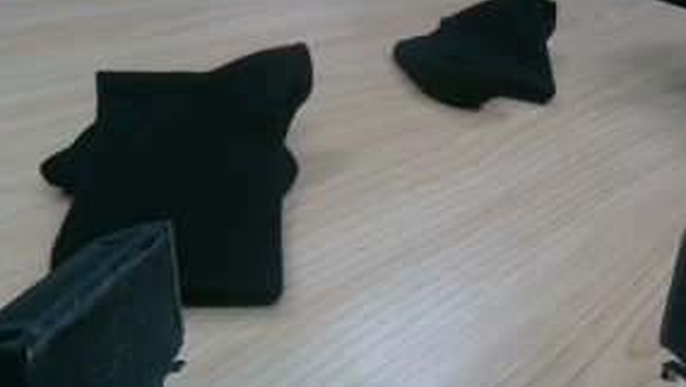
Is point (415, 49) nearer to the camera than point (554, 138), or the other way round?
Point (554, 138)
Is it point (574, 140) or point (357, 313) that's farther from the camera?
Point (574, 140)
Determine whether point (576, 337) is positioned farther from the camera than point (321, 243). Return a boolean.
False
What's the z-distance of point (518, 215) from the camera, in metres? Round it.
Around 0.22m
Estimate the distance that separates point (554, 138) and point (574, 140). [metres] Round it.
Around 0.01m
